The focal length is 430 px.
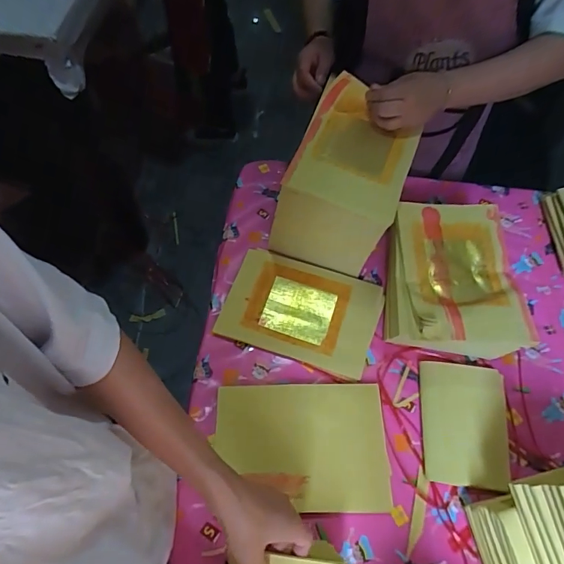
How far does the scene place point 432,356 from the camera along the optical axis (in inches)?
25.52

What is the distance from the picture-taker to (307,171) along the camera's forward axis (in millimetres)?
601

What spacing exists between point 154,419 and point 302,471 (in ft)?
0.88

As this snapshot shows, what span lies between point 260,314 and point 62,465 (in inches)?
16.97

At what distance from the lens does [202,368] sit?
63.4 centimetres

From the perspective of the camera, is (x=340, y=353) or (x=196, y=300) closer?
(x=340, y=353)

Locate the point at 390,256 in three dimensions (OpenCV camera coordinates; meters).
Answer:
(0.170, -0.040, 0.669)

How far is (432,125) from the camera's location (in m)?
0.77

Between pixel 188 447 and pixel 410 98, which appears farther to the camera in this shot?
pixel 410 98

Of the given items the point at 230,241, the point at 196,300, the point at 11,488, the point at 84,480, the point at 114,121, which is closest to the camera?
the point at 11,488

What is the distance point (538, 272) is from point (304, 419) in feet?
1.55

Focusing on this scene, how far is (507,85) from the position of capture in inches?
25.24

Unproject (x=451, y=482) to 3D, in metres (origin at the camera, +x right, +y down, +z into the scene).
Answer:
(0.222, 0.262, 0.559)

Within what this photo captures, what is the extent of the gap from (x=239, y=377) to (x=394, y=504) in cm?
26.7

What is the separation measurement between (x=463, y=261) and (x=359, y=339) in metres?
0.19

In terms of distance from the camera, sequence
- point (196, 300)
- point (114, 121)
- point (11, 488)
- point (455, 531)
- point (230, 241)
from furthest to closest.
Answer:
point (114, 121) > point (196, 300) > point (230, 241) > point (455, 531) > point (11, 488)

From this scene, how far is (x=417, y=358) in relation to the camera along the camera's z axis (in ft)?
2.12

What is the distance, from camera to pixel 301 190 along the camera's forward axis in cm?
58.6

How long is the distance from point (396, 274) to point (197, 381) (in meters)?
0.33

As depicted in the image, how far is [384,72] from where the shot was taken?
73.8cm

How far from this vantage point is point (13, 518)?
213mm

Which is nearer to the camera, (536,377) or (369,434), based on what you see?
(369,434)

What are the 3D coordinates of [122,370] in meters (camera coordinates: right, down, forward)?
(-0.135, 0.075, 0.362)
